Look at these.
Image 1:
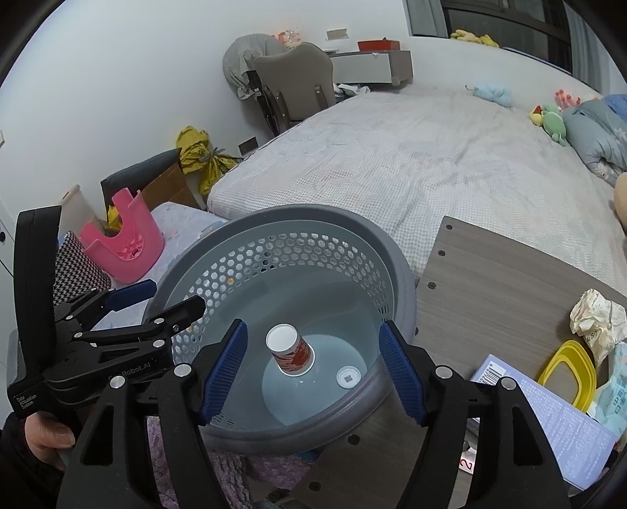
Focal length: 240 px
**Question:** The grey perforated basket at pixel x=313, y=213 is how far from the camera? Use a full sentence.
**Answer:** The camera sees the grey perforated basket at pixel x=313, y=213 at a depth of 10.9 in.

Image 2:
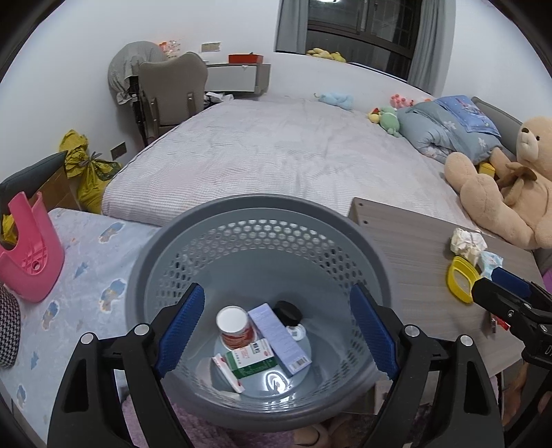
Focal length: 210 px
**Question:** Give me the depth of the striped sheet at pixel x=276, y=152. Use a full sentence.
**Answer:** The striped sheet at pixel x=276, y=152 sits 25.3 in from the camera.

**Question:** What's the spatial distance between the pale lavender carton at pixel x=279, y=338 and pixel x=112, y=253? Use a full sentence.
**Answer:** Between the pale lavender carton at pixel x=279, y=338 and pixel x=112, y=253, the distance is 17.0 in.

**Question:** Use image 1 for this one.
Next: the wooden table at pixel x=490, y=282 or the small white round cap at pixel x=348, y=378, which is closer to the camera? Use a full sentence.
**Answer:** Between the wooden table at pixel x=490, y=282 and the small white round cap at pixel x=348, y=378, the one more in the foreground is the wooden table.

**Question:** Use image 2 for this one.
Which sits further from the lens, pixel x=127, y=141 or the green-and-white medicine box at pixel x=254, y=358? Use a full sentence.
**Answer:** Between the green-and-white medicine box at pixel x=254, y=358 and pixel x=127, y=141, the more distant from the lens is pixel x=127, y=141.

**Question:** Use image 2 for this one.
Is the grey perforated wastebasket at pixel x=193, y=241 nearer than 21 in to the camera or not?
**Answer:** yes

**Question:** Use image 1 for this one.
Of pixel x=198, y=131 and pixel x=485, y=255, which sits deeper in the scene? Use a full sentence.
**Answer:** Of pixel x=198, y=131 and pixel x=485, y=255, the camera is farther from pixel x=198, y=131.

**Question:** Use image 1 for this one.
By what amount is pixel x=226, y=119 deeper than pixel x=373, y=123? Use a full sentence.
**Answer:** Taking pixel x=373, y=123 as the reference, pixel x=226, y=119 is farther away by 24.1 in.

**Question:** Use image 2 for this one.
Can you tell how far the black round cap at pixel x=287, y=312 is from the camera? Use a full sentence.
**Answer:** Along the camera's viewing axis, the black round cap at pixel x=287, y=312 is 15.3 in out.

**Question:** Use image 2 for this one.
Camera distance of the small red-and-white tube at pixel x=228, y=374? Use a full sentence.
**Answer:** In camera coordinates, the small red-and-white tube at pixel x=228, y=374 has a depth of 12.2 in.

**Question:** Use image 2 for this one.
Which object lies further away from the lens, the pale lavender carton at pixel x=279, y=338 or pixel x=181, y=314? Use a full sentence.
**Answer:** Of the pale lavender carton at pixel x=279, y=338 and pixel x=181, y=314, the one with the larger depth is the pale lavender carton at pixel x=279, y=338.

